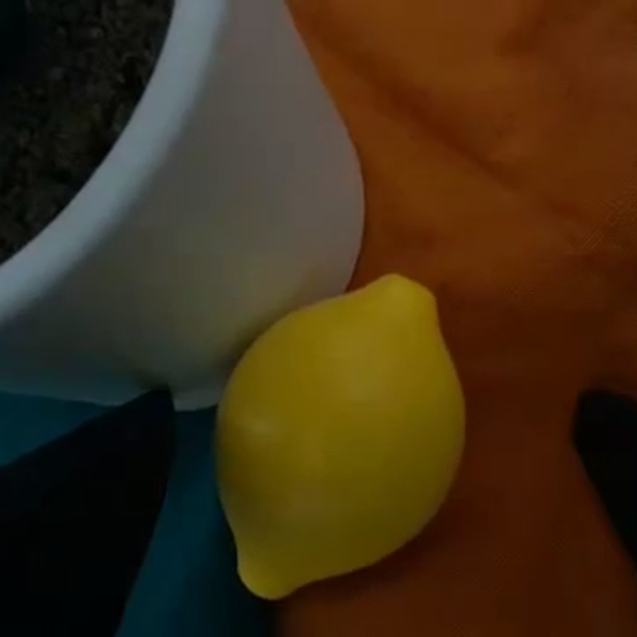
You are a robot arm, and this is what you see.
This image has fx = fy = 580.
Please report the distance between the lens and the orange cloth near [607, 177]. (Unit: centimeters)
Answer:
That's 10.8 centimeters.
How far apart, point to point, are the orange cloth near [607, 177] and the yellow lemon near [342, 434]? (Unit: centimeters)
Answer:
The distance is about 7.0 centimeters.
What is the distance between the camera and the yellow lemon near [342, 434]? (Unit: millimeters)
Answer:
Its depth is about 91 millimeters.
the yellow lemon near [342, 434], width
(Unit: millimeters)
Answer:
Just about 45 millimeters.
